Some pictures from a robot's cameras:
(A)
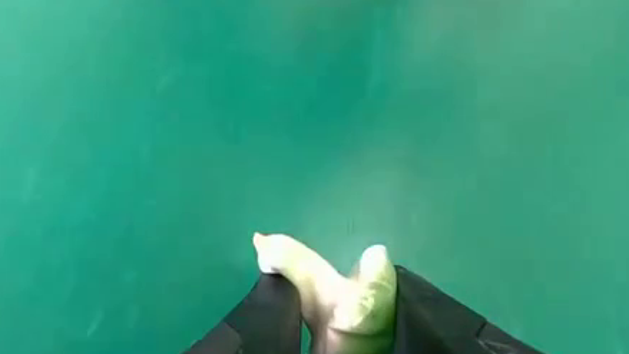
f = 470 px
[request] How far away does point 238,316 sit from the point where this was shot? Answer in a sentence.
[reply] From the viewpoint of this photo, point 238,316 is 7.6 centimeters away.
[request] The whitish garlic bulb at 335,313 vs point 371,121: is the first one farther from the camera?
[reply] No.
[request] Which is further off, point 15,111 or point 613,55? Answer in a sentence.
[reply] Of point 15,111 and point 613,55, the one farther from the camera is point 613,55.
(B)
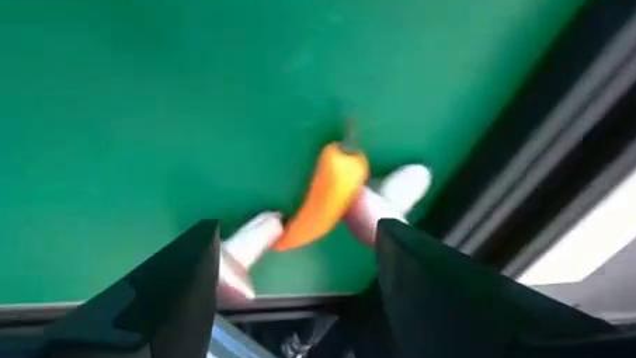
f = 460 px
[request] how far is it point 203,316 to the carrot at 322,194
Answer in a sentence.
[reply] The vector from point 203,316 to the carrot at 322,194 has a length of 7.7 centimeters.
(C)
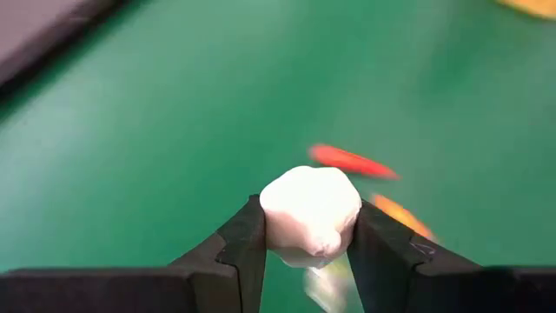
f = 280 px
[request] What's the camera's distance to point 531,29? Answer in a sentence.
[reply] The range from the camera to point 531,29 is 30.6 centimeters.
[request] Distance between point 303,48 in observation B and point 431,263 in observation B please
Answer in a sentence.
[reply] A straight line from point 303,48 in observation B to point 431,263 in observation B would be 6.9 centimeters long.
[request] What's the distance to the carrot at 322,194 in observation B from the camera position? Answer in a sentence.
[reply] By my estimate, the carrot at 322,194 in observation B is 15.5 centimeters from the camera.
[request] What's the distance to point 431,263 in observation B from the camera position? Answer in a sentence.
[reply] Point 431,263 in observation B sits 8.3 centimeters from the camera.
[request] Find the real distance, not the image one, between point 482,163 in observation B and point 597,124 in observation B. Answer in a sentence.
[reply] The estimated distance from point 597,124 in observation B to point 482,163 in observation B is 4.0 centimeters.
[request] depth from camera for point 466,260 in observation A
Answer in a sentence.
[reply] Point 466,260 in observation A is at a depth of 14.9 centimeters.
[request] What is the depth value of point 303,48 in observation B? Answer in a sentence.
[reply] The distance between the camera and point 303,48 in observation B comes out to 12.5 centimeters.
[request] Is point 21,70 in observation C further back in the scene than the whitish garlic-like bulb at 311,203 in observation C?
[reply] Yes.
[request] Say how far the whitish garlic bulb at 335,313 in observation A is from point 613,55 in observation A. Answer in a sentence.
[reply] The Euclidean distance from the whitish garlic bulb at 335,313 in observation A to point 613,55 in observation A measures 16.8 centimeters.
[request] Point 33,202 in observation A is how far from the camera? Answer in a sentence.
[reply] The camera depth at point 33,202 in observation A is 13.1 centimeters.
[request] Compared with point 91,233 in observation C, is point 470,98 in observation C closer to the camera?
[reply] No.
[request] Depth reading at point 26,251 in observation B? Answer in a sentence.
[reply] Point 26,251 in observation B has a depth from the camera of 14.6 centimeters.
